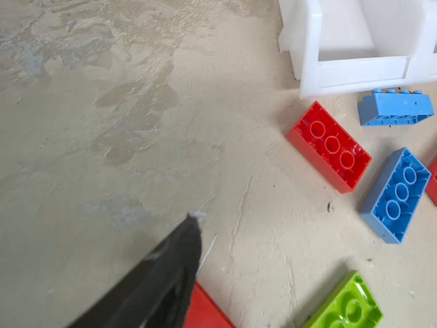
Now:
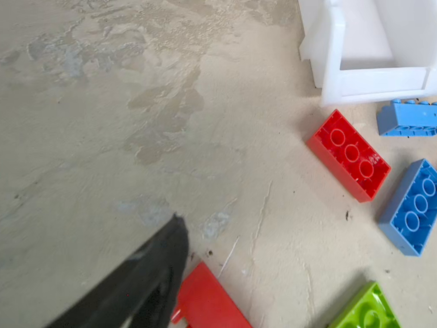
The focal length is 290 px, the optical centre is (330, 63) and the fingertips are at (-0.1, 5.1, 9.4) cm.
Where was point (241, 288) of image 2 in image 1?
[220, 285]
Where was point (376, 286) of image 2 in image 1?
[358, 275]
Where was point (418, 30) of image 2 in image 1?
[398, 19]
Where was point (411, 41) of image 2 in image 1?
[392, 30]
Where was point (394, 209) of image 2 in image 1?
[375, 199]
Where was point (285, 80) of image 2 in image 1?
[264, 73]
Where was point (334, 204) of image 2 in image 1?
[315, 196]
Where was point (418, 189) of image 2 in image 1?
[399, 178]
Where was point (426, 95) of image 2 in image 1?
[407, 84]
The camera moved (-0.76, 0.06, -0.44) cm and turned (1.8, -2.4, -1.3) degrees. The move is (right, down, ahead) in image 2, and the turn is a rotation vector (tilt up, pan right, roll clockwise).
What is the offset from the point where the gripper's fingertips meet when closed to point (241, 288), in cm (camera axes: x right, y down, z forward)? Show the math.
In image 1: (220, 285)
Lens distortion: small
Without the rotation = (220, 285) rotated by (-1.8, 2.4, 1.3) degrees = (226, 294)
Shift in x = 226 - 241 = -15 px
Pixels from centre = 226 - 330 = -104 px
Depth = (focal length × move right - pixels from centre × move ahead) / shift = (290 × (-0.76) - (-104) × (-0.44)) / (-15) = (-220.4 - 45.76) / (-15) = -266.16 / (-15) = 17.7 cm
Right of the camera ≈ -5.4 cm
Down from the camera ≈ 12.9 cm
From the fingertips = (right, down, depth) - fingertips = (-5.4, 12.9, 17.7) - (-0.1, 5.1, 9.4) = (-5.3, 7.8, 8.3) cm
Between the fingers? no
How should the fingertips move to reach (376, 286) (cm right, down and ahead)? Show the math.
In image 1: (358, 275)
Lens distortion: small
Without the rotation = (358, 275) rotated by (-1.8, 2.4, 1.3) degrees = (366, 291)
Shift in x = 366 - 376 = -10 px
Pixels from centre = 366 - 330 = 36 px
Depth = (focal length × move right - pixels from centre × move ahead) / shift = (290 × (-0.76) - 36 × (-0.44)) / (-10) = (-220.4 - (-15.84)) / (-10) = -204.56 / (-10) = 20.5 cm
Right of the camera ≈ 3.3 cm
Down from the camera ≈ 14.8 cm
From the fingertips = (right, down, depth) - fingertips = (3.3, 14.8, 20.5) - (-0.1, 5.1, 9.4) = (3.4, 9.7, 11.1) cm
Between the fingers? no
